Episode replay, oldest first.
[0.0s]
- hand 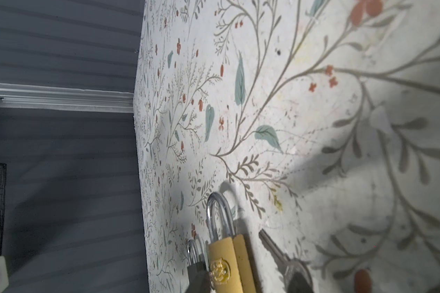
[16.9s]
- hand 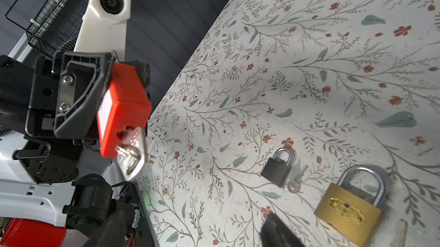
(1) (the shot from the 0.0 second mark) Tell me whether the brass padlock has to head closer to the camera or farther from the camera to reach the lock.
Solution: Farther
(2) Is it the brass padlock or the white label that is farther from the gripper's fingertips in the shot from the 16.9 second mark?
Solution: The brass padlock
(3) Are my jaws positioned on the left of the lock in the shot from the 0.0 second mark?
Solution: No
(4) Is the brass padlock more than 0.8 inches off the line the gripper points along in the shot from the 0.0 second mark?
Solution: Yes
